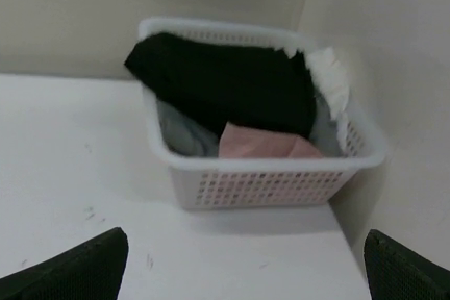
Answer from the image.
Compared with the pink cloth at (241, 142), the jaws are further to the right in the image.
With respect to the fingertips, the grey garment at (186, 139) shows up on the left side of the frame.
